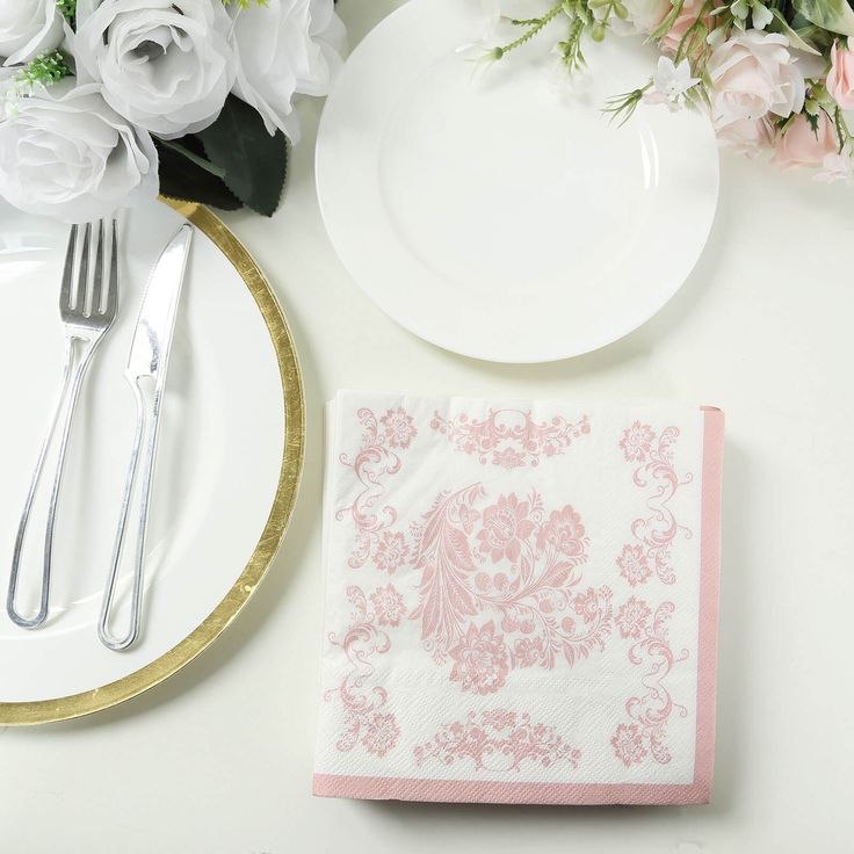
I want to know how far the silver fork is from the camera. 524 mm
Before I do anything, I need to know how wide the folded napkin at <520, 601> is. 165 mm
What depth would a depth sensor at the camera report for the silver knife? 524 mm
